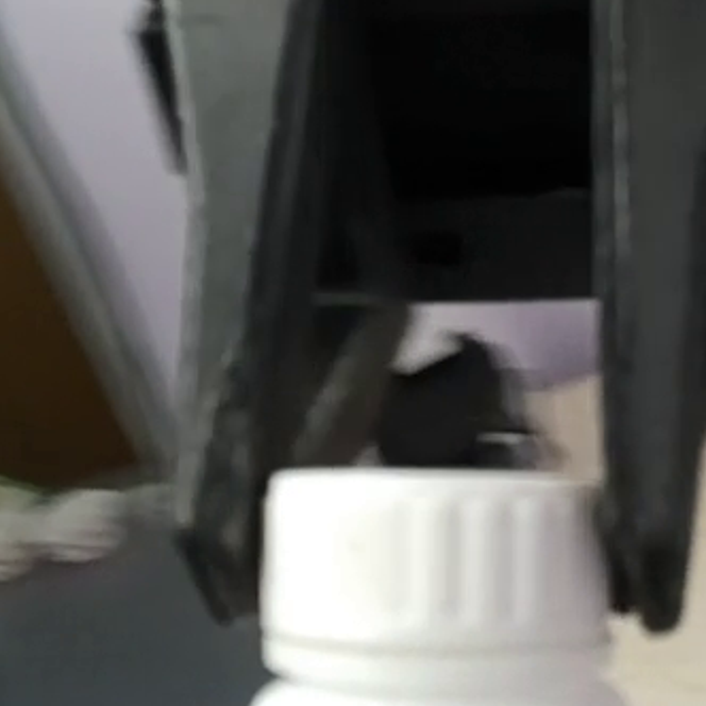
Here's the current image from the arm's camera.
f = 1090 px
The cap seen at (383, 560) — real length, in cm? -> 2.6 cm
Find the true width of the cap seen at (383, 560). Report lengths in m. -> 0.013 m
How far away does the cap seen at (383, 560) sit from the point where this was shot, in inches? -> 3.0 in
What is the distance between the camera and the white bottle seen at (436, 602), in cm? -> 7.3 cm
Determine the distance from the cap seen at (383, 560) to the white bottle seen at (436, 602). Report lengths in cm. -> 0.5 cm
